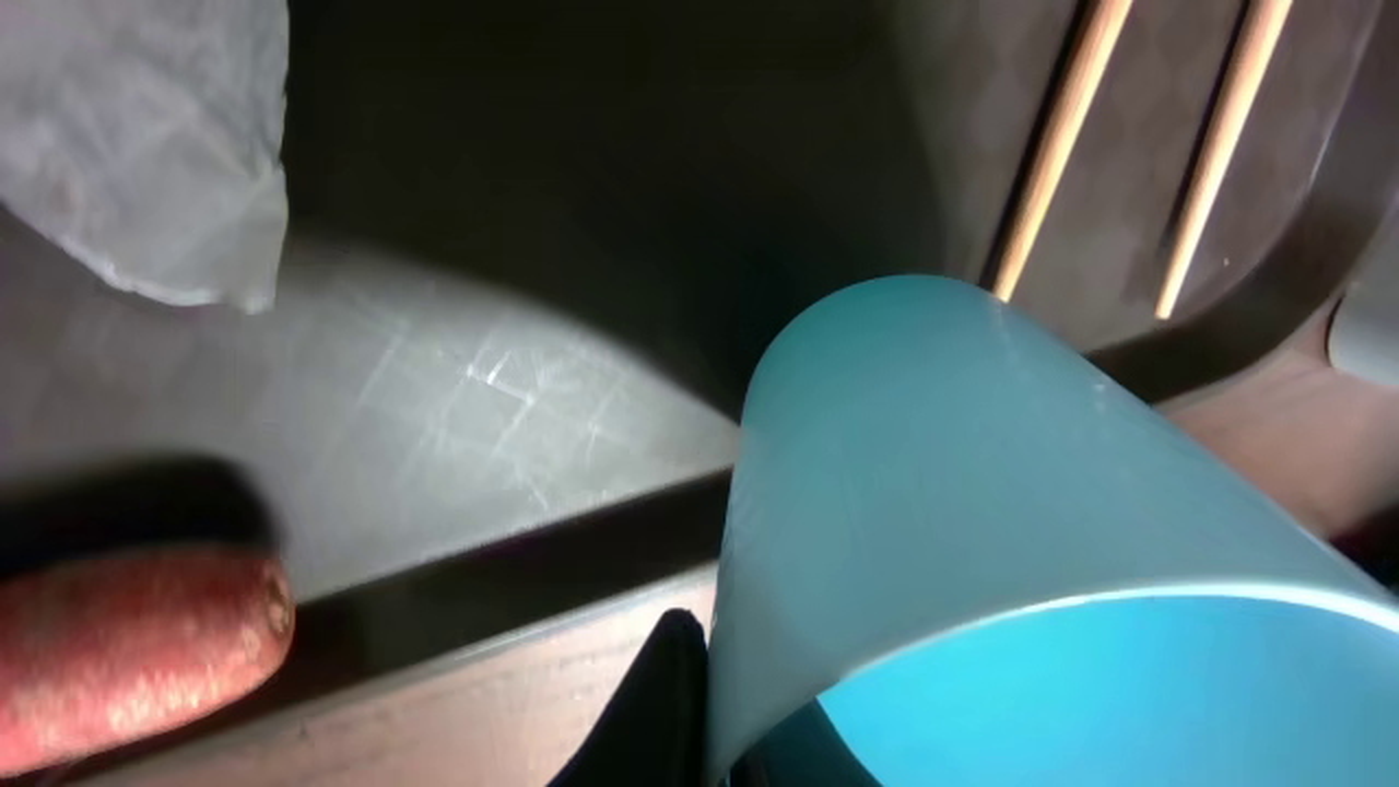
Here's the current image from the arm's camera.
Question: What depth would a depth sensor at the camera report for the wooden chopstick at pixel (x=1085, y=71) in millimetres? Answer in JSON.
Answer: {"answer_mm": 131}

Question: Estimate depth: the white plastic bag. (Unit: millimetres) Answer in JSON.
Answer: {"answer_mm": 89}

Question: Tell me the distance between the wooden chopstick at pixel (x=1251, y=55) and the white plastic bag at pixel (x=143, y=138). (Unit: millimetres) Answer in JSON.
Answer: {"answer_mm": 194}

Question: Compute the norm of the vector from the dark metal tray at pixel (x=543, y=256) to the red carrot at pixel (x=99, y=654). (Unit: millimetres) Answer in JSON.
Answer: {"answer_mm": 84}

